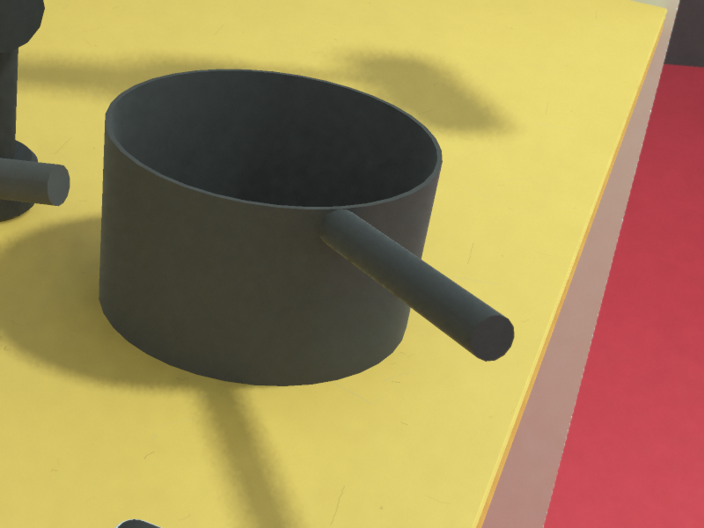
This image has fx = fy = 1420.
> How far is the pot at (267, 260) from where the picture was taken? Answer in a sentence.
The pot at (267, 260) has a depth from the camera of 77.0 cm.
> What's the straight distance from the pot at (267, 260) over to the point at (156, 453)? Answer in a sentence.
The 3D distance between the pot at (267, 260) and the point at (156, 453) comes to 11.9 cm.
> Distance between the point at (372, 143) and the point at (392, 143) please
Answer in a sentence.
The direct distance between the point at (372, 143) and the point at (392, 143) works out to 1.8 cm.
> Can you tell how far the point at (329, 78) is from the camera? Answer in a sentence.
The camera is separated from the point at (329, 78) by 125.5 cm.
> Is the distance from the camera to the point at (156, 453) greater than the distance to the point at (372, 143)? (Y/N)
N
